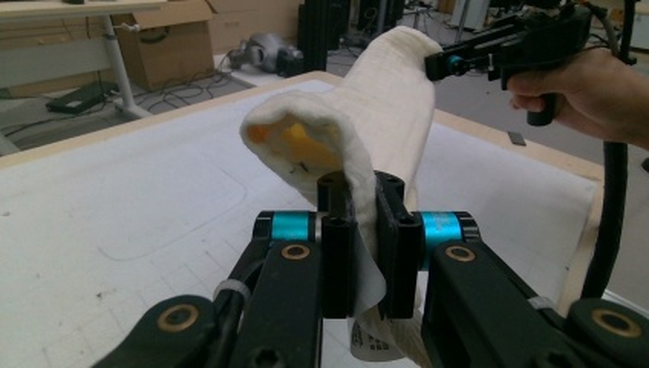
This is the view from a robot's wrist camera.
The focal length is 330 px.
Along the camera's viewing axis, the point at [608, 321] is 5 cm out.
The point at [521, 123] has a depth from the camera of 226 cm.
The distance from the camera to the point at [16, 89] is 204 cm.
